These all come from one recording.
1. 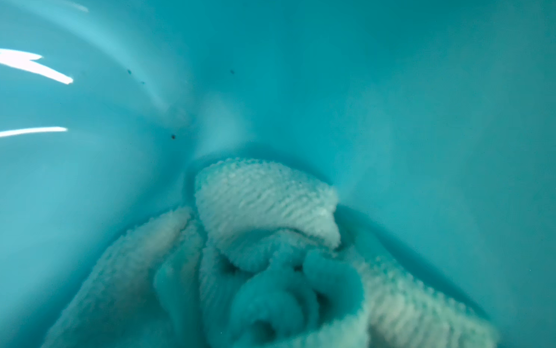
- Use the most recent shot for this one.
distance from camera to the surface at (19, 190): 7.8 centimetres.
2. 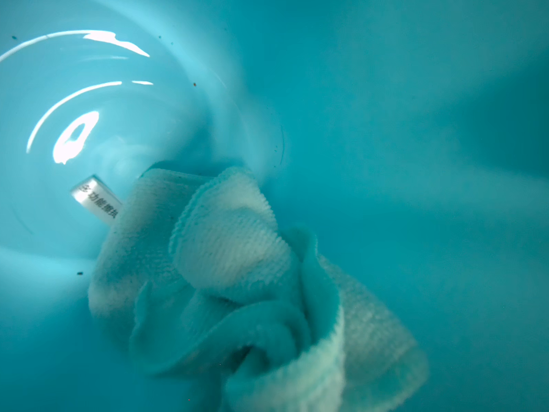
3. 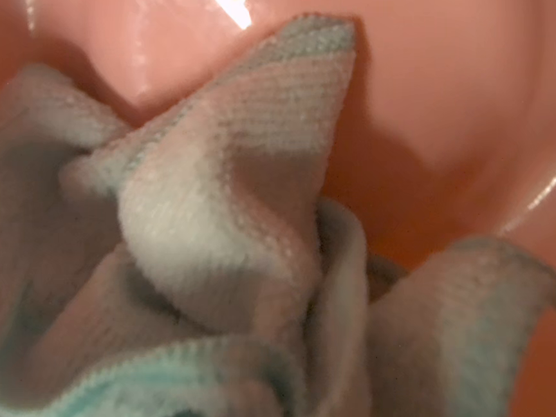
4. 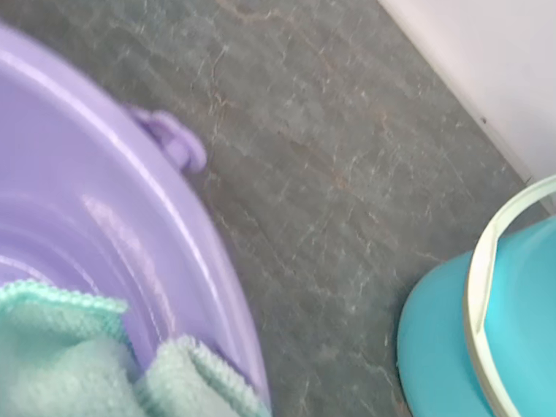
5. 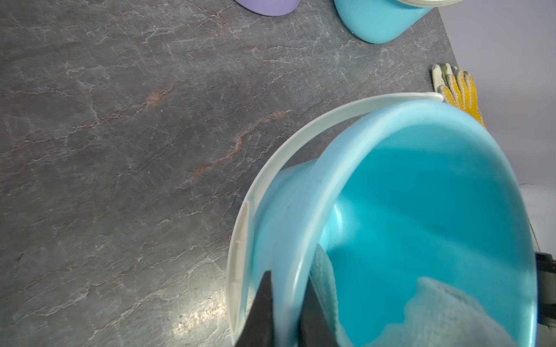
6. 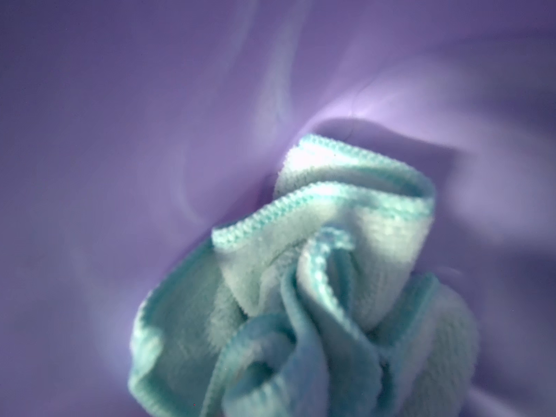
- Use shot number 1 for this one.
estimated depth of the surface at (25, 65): 6.7 centimetres.
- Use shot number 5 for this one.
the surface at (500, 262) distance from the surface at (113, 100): 38.4 centimetres.
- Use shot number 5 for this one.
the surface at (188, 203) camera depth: 24.0 centimetres.
